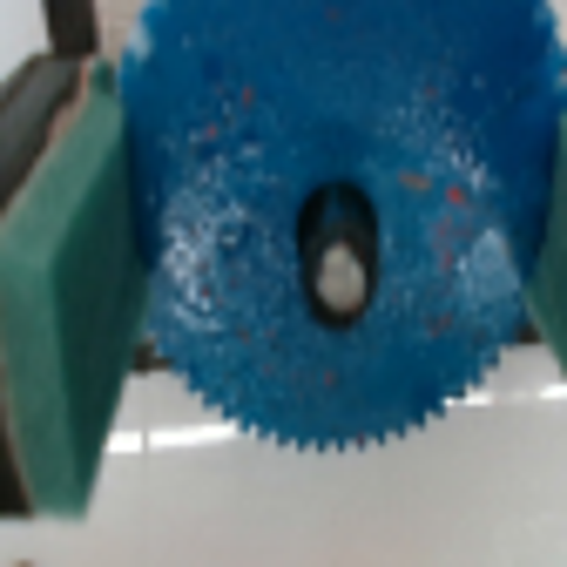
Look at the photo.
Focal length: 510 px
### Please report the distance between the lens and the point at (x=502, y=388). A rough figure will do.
The point at (x=502, y=388) sits about 0.31 m away.

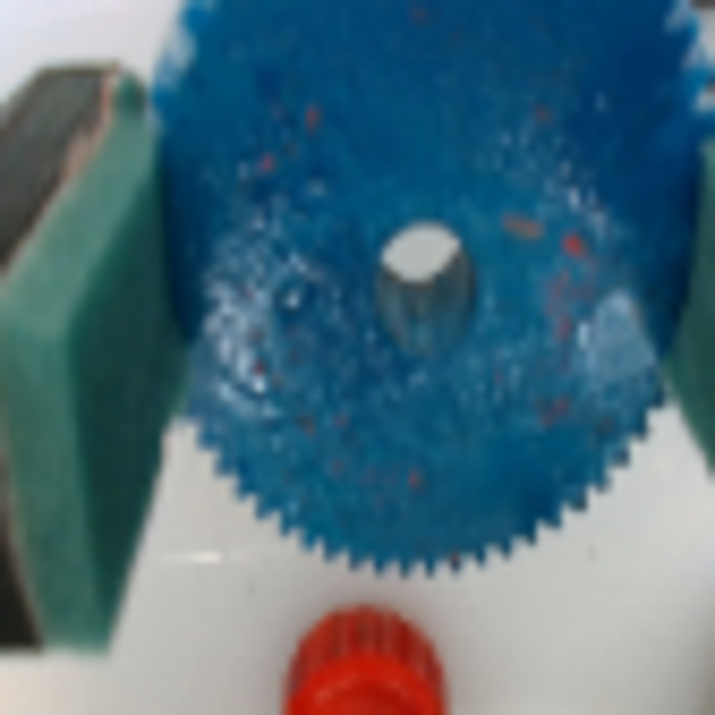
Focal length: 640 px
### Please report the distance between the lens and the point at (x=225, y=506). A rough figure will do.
The point at (x=225, y=506) sits about 0.30 m away.

